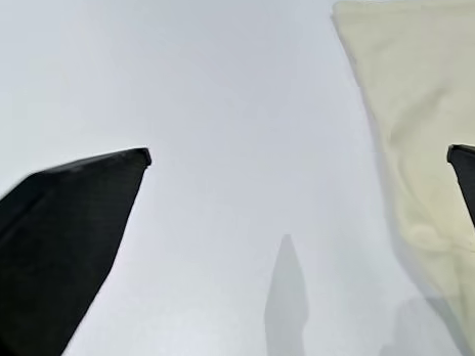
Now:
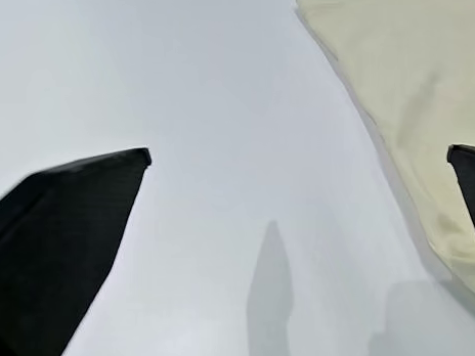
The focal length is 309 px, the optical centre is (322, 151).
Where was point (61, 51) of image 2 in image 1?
[111, 68]
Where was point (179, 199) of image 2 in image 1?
[225, 207]
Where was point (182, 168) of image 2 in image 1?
[227, 178]
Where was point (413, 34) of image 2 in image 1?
[435, 54]
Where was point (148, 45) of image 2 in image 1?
[191, 64]
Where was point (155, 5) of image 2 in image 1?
[195, 26]
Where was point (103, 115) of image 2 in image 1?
[154, 128]
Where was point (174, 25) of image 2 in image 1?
[213, 45]
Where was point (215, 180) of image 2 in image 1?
[257, 190]
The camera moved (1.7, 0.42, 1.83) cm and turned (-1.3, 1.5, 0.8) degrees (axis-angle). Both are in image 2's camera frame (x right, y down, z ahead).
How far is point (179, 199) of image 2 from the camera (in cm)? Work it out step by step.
Match in image 1: (225, 207)
Lens distortion: small
Without the rotation = (225, 207) rotated by (1.3, -1.5, -0.8) degrees = (217, 202)
Disparity in x = 217 − 179 = 38 px
Pixels from centre = 217 − 322 = -105 px
Depth = (focal length × move right − pixels from centre × move ahead) ÷ disparity = (309 × 1.7 − (-105) × 1.83) ÷ 38 = (525.3 − (-192.15)) ÷ 38 = 717.45 ÷ 38 = 18.9 cm
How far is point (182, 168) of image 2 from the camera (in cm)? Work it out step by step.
Match in image 1: (227, 178)
Lens distortion: small
Without the rotation = (227, 178) rotated by (1.3, -1.5, -0.8) degrees = (219, 173)
Disparity in x = 219 − 182 = 37 px
Pixels from centre = 219 − 322 = -103 px
Depth = (focal length × move right − pixels from centre × move ahead) ÷ disparity = (309 × 1.7 − (-103) × 1.83) ÷ 37 = (525.3 − (-188.49)) ÷ 37 = 713.79 ÷ 37 = 19.3 cm
